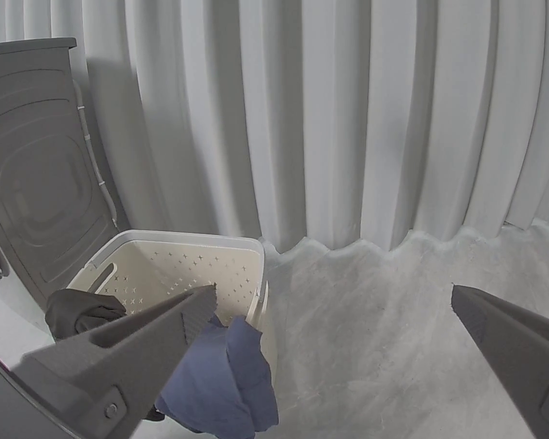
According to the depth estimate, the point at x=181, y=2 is sixty centimetres from the camera.
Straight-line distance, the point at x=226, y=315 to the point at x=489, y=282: eighty-five centimetres.
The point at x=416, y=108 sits sixty centimetres from the camera.
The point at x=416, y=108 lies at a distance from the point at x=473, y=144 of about twenty-five centimetres.
